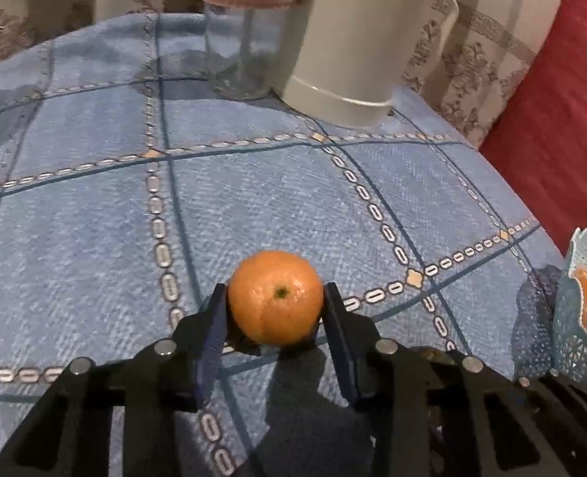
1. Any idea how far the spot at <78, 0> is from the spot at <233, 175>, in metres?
Approximately 0.364 metres.
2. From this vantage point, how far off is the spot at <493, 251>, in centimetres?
Depth: 19.5 centimetres.
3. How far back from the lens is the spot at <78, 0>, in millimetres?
It's roughly 207 millimetres from the lens.
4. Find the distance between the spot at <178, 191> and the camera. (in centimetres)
The camera is 15.7 centimetres from the spot at <178, 191>.
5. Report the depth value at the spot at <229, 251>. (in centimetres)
14.3 centimetres, roughly.
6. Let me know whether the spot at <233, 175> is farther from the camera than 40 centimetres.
No
